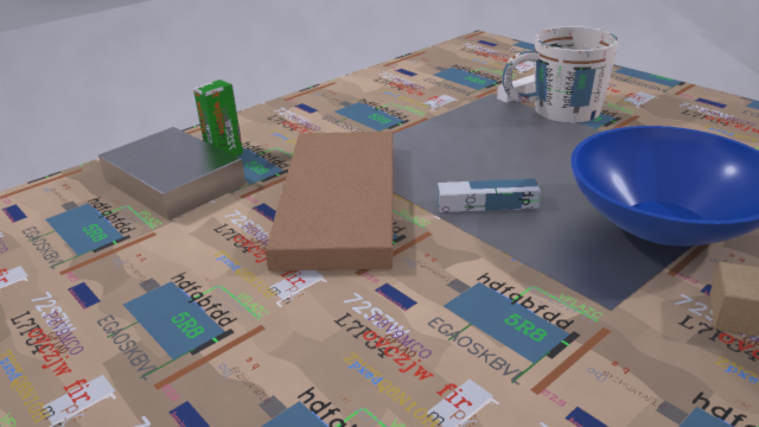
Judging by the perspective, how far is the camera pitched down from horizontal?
32 degrees.

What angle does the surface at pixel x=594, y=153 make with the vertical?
29 degrees.

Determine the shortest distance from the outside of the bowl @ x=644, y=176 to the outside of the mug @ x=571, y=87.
0.121m.

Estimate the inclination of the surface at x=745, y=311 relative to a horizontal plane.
90 degrees.

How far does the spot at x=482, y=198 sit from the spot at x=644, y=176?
0.143m.

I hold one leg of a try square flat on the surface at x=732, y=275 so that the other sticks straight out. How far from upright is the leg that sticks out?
0 degrees.

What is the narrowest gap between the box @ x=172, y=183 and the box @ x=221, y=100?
0.008m.

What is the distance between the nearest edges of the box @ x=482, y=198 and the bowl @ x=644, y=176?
0.034m.

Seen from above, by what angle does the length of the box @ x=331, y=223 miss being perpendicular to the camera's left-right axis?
2 degrees.

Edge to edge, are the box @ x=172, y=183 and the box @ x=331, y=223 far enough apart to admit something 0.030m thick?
Yes.

